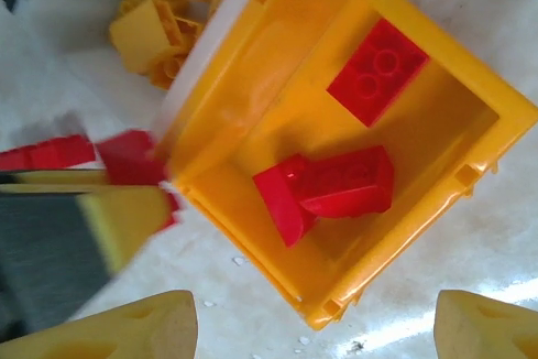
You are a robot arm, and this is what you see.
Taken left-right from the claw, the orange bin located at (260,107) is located 0.032 metres to the left.
